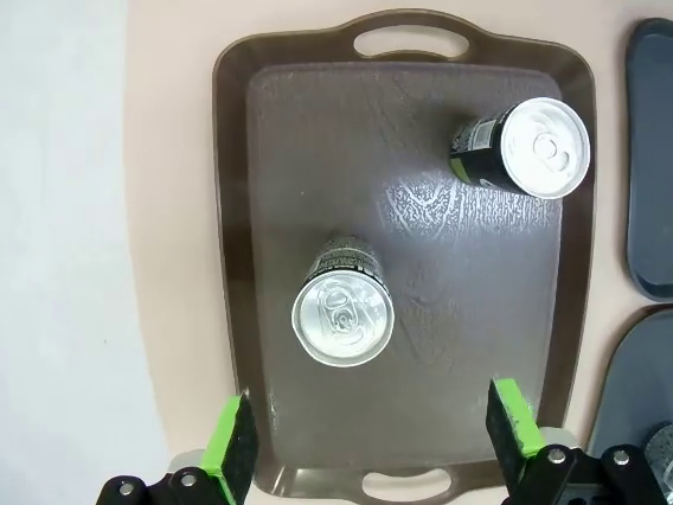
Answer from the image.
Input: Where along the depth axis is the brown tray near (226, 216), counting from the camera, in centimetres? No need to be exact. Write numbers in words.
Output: thirty-one centimetres
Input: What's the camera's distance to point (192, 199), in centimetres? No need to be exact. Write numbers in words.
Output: thirty-three centimetres
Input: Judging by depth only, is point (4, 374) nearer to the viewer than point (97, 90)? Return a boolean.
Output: false
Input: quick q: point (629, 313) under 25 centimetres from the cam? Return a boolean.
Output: false
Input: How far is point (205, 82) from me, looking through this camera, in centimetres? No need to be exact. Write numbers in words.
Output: thirty-one centimetres
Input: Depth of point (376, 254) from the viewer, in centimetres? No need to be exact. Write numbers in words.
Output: thirty-three centimetres
